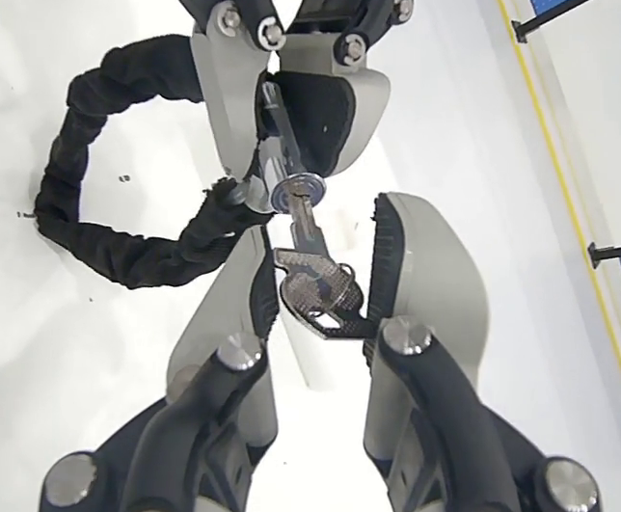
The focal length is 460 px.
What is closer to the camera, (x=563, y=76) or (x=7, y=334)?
(x=7, y=334)

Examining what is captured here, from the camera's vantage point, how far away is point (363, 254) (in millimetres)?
530

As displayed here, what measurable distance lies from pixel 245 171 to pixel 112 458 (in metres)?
0.101

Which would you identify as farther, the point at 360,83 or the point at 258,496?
the point at 258,496

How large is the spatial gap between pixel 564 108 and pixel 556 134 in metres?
0.172

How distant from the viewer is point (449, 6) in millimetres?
2127

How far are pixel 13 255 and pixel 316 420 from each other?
12.58 inches

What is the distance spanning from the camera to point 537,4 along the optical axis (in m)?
2.799

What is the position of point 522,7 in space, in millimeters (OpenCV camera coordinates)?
(1372, -1631, 2823)

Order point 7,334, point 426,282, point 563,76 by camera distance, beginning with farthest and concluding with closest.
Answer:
point 563,76, point 7,334, point 426,282

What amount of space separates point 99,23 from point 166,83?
291 millimetres

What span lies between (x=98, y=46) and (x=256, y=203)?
342mm

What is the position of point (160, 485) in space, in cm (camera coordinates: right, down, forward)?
(-2.1, 3.2, 6.7)

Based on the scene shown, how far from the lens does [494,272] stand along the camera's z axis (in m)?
1.951

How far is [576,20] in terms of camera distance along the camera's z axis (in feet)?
8.607

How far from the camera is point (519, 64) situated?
8.588ft

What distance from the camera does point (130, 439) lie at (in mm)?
82

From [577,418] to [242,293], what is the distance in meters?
2.645

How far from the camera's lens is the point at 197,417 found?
0.078m

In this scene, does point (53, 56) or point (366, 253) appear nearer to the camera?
point (53, 56)

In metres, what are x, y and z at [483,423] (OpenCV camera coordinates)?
(0.027, 0.027, 0.073)

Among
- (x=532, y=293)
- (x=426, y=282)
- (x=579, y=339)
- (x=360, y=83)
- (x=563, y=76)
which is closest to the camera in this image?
(x=426, y=282)

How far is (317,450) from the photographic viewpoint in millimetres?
491
